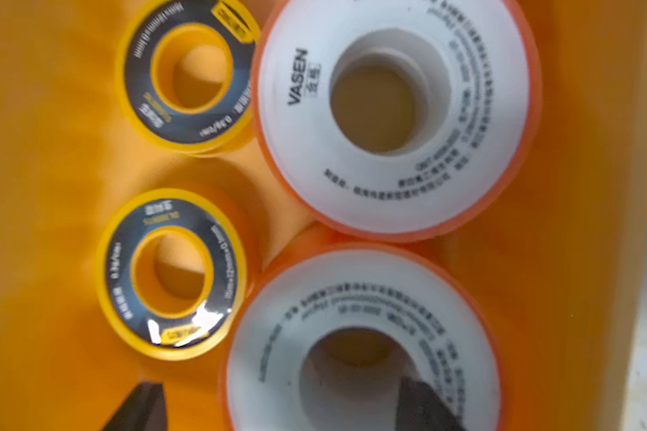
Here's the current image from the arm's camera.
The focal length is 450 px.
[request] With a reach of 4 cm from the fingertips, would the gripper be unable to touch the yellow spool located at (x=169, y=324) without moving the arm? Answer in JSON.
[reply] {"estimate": true}
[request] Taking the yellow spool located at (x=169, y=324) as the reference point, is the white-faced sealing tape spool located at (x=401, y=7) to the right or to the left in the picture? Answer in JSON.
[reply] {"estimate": "right"}
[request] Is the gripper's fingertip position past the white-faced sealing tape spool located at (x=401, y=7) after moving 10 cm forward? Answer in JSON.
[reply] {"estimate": true}
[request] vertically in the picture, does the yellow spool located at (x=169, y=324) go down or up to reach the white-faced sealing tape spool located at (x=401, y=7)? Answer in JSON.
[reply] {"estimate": "up"}
